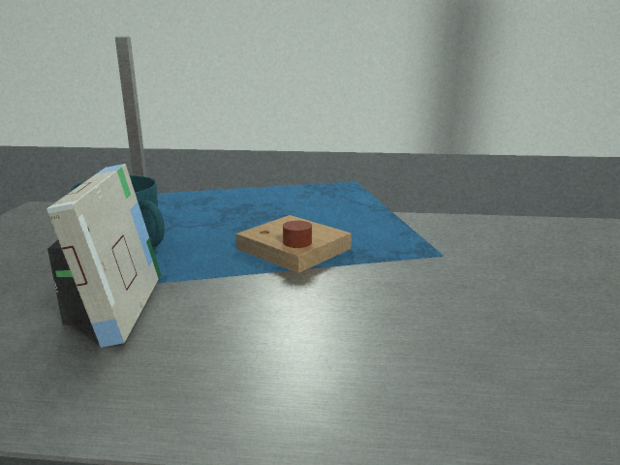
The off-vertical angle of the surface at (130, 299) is 10°.
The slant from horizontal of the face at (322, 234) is 0°.
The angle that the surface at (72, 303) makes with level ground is 90°.
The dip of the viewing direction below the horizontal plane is 21°.
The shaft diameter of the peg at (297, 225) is 35 mm.
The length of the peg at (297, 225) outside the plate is 22 mm.
